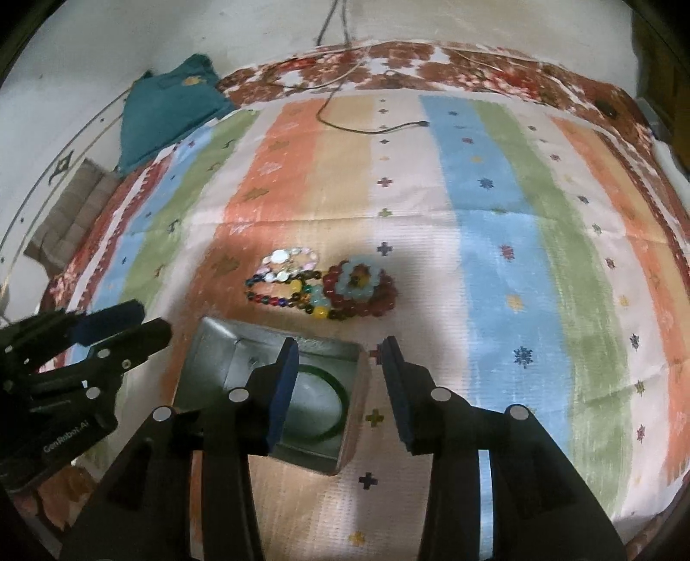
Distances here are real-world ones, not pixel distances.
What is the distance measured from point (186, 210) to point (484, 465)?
20.34 inches

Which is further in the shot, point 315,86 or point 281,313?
point 315,86

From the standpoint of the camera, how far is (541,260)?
0.242m

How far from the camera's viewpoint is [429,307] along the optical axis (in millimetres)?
241

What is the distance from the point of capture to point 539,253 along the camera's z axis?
0.806 ft

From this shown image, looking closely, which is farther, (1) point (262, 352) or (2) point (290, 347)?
(1) point (262, 352)

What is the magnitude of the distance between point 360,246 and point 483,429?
24.2cm

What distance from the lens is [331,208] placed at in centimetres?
32.6

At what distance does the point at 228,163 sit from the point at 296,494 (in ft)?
1.681

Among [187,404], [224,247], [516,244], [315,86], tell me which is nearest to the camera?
[187,404]

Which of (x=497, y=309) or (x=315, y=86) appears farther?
(x=315, y=86)

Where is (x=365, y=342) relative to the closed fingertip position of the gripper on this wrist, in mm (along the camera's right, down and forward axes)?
(18, 18, 109)

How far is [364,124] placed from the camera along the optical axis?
0.424 m

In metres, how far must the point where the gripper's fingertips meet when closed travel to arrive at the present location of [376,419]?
0.107

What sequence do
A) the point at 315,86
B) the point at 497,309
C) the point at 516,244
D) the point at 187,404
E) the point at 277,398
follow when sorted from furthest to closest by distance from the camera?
the point at 315,86 → the point at 516,244 → the point at 497,309 → the point at 187,404 → the point at 277,398

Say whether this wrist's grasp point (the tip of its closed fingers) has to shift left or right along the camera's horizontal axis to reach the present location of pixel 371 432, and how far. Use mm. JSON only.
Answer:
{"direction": "right", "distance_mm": 22}

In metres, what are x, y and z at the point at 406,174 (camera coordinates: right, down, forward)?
(0.086, -0.150, 0.337)

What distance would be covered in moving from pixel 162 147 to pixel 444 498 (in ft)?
2.827

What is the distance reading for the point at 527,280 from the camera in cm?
23.5

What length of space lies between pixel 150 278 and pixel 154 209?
0.191 metres

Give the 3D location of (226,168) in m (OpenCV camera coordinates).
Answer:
(-0.216, -0.209, 0.421)

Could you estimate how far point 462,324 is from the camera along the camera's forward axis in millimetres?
226

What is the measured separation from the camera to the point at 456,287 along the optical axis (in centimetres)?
24.5

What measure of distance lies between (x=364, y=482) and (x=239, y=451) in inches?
6.71

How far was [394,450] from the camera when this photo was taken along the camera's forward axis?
18.1cm

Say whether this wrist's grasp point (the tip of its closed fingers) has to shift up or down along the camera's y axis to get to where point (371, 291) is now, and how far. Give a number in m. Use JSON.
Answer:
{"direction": "up", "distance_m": 0.028}

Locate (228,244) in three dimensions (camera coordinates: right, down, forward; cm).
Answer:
(-15.2, -5.0, 32.2)
